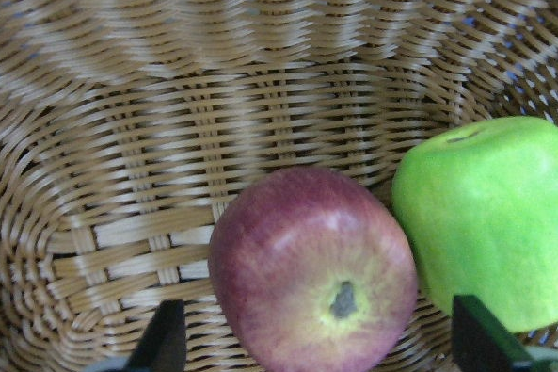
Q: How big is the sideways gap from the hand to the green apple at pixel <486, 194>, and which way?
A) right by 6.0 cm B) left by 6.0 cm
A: A)
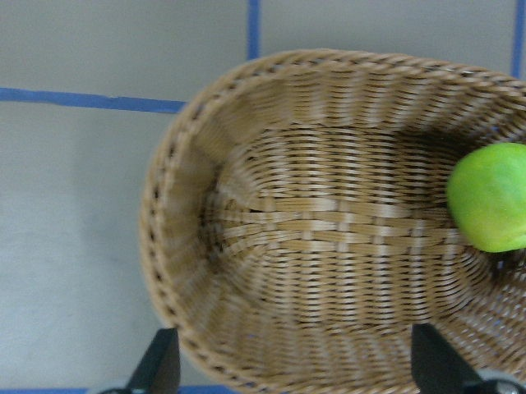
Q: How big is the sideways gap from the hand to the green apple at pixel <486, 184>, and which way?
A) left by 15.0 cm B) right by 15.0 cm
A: B)
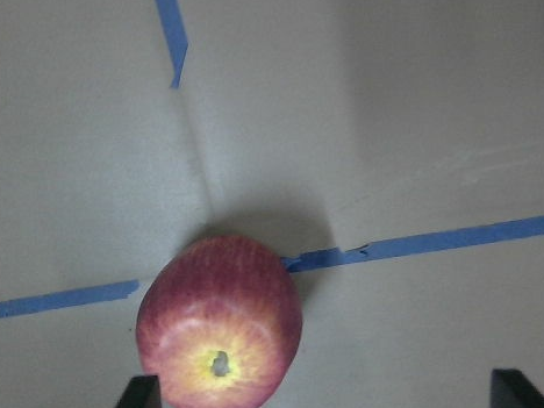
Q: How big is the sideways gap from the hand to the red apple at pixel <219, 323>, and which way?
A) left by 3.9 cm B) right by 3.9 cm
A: A)
